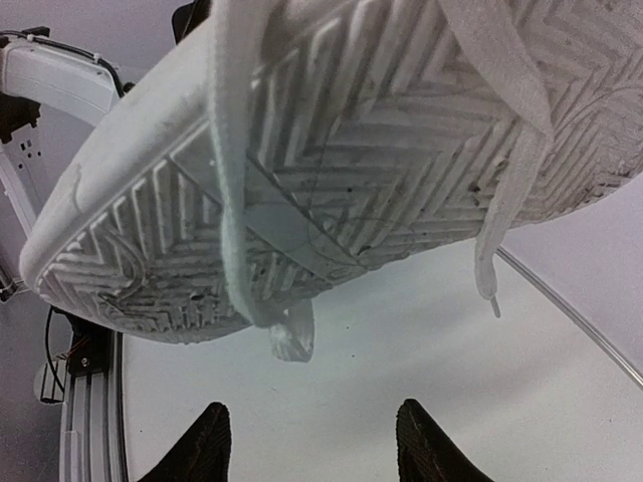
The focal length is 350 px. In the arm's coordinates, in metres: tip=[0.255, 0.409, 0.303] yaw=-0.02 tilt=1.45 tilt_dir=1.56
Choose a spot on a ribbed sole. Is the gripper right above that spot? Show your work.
Ribbed sole: pixel (382, 121)
Where the gripper would land: (321, 414)
Gap right in the image ≈ 0.011 m
Gap up in the image ≈ 0.006 m
Image right, in the arm's axes = (cos(yaw), sin(yaw)) = (cos(-0.02), sin(-0.02)) = (1.000, -0.020)
Image up, in the arm's axes = (-sin(yaw), cos(yaw)) = (0.020, 1.000)
Move = gap right * image right + gap up * image up = 0.011 * (1.000, -0.020) + 0.006 * (0.020, 1.000) = (0.011, 0.006) m
Goal = tip + move = (0.255, 0.409) + (0.011, 0.006) = (0.266, 0.415) m
Length of the move = sqrt(0.011^2 + 0.006^2) = 0.013 m
Lined up (within 0.02 m)? 0.013 < 0.02, so yes
